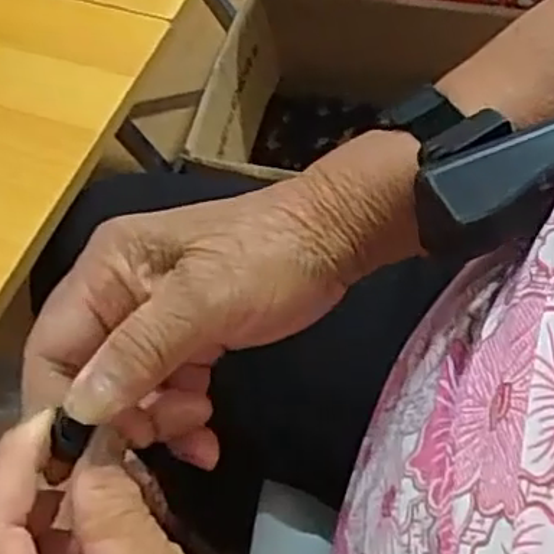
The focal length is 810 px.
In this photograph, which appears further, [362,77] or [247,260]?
[362,77]

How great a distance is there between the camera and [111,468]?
274mm

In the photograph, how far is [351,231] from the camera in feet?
0.957

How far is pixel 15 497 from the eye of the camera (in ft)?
0.830

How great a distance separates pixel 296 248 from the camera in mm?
283

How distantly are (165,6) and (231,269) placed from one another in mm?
321

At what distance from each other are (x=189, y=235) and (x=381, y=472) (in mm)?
123

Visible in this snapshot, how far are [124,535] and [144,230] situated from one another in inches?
3.88

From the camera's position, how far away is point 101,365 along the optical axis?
0.264m

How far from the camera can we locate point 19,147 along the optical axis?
0.476m

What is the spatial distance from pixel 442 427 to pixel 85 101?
31.4 centimetres

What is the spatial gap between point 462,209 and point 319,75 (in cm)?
82.0

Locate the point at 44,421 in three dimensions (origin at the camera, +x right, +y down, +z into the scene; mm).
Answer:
(-75, 46, 270)

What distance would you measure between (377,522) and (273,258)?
0.108 m

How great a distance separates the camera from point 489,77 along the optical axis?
0.990ft

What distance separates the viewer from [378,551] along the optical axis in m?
0.300

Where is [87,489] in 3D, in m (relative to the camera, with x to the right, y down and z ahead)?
(-0.060, 0.067, 0.268)

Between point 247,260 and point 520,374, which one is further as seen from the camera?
point 247,260

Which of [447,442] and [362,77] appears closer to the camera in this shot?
[447,442]

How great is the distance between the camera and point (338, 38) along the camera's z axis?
0.989 metres

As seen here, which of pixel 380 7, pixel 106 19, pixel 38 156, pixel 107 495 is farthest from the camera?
pixel 380 7

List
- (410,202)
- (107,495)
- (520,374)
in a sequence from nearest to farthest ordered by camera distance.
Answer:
(520,374) → (107,495) → (410,202)

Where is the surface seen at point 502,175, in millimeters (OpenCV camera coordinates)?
(75, -34, 264)
